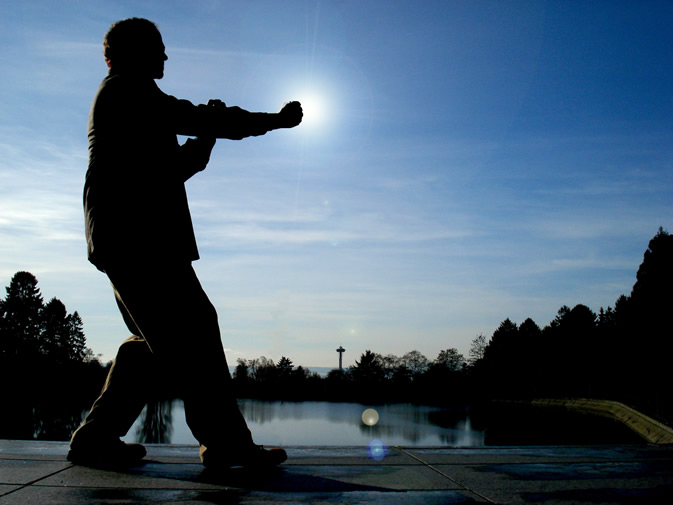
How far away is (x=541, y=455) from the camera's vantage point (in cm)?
397

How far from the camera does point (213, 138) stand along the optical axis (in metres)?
3.30

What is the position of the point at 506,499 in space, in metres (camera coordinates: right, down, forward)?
(0.75, 1.09, 2.42)

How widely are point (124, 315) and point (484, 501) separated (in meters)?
2.25

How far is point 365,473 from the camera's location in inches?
120

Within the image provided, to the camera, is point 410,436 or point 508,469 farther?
point 410,436

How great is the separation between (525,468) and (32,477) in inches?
107

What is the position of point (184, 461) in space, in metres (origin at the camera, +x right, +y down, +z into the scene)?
(-0.94, 1.29, 3.37)

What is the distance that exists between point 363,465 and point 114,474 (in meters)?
1.40

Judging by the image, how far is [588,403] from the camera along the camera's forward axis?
217 ft

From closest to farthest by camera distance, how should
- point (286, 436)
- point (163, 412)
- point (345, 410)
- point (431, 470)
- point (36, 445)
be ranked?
point (431, 470)
point (36, 445)
point (286, 436)
point (163, 412)
point (345, 410)

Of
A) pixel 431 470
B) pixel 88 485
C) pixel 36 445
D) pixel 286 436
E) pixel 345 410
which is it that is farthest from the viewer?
pixel 345 410

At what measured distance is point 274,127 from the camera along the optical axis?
330cm

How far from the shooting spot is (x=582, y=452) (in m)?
4.11

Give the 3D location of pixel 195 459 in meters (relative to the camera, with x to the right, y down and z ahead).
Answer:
(-0.89, 1.30, 3.44)

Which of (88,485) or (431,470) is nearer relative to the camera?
(88,485)

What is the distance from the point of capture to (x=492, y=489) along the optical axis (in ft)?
8.64

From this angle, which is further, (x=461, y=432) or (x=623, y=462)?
(x=461, y=432)

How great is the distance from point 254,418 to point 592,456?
200 feet

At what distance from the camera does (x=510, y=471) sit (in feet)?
10.4

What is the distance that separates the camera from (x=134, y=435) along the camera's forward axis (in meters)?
43.9

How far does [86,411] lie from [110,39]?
2419 inches

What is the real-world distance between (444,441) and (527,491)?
44.4 meters
